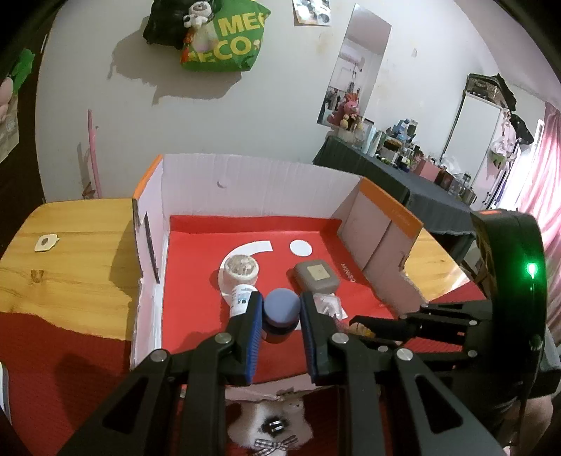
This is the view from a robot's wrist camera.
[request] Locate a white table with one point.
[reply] I can't answer that: there isn't a white table in the photo.
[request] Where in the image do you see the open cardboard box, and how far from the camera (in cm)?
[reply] (259, 182), 26.4 centimetres
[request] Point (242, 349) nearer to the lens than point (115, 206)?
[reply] yes
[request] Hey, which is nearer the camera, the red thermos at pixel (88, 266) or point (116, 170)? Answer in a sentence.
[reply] The camera can't see the red thermos from here.
